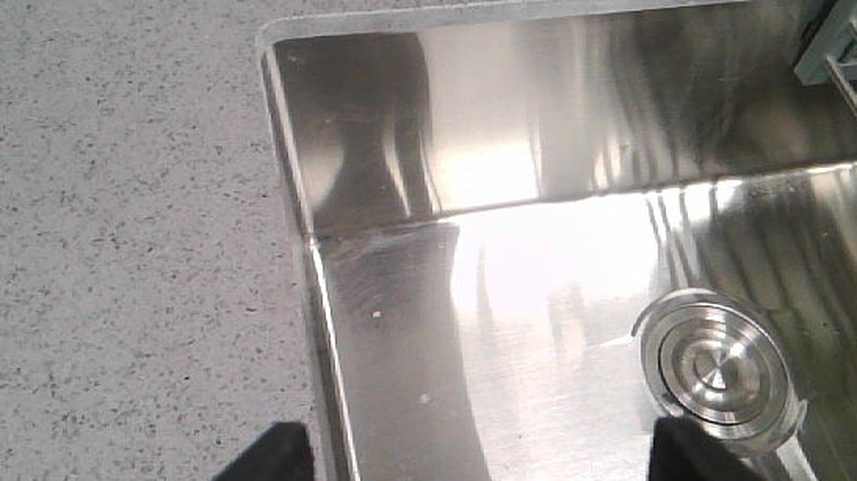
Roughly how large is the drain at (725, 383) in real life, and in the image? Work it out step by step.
True size: about 13.4 cm
Edge pixels: (667, 296), (769, 448)
Size in the image = sqrt((769 - 667)^2 + (448 - 296)^2) = 183 px
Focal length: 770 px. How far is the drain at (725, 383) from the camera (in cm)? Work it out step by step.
Distance from the camera = focal length * true size / size in the image = 770 * 13.4 / 183 = 56.4 cm
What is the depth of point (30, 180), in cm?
34.5
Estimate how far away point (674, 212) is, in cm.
64.7
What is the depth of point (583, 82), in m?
0.521
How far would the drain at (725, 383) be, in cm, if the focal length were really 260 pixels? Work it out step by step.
Distance from the camera = focal length * true size / size in the image = 260 * 13.4 / 183 = 19.0 cm
